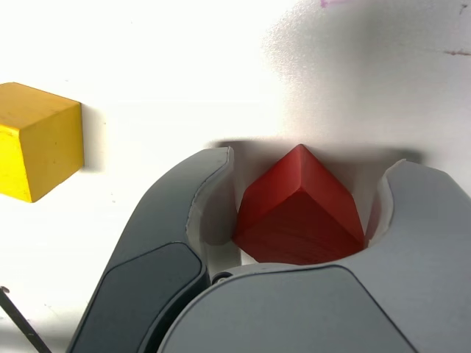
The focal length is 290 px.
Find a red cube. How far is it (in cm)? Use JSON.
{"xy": [300, 209], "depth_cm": 10.7}
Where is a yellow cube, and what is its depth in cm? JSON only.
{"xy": [38, 140], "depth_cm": 13.0}
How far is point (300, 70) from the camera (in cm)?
12.1
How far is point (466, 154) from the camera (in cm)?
12.4
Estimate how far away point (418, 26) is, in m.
0.105
